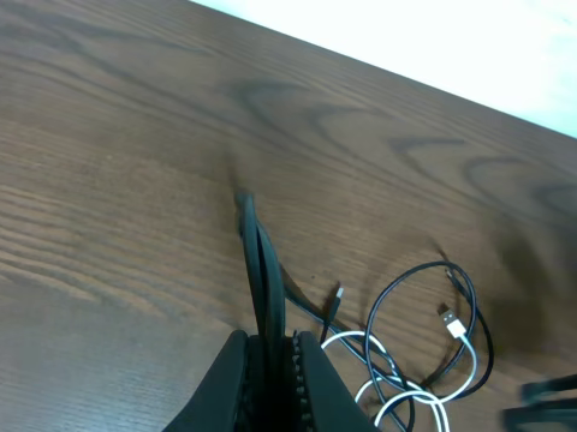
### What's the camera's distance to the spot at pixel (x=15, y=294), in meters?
0.324 m

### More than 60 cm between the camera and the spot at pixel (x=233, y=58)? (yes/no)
no

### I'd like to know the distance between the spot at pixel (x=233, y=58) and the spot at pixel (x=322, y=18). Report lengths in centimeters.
11.1 cm

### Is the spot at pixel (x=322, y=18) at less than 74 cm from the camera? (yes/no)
yes

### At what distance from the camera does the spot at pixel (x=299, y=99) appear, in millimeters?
453 mm

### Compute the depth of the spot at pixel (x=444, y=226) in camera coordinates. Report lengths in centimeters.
45.5 cm

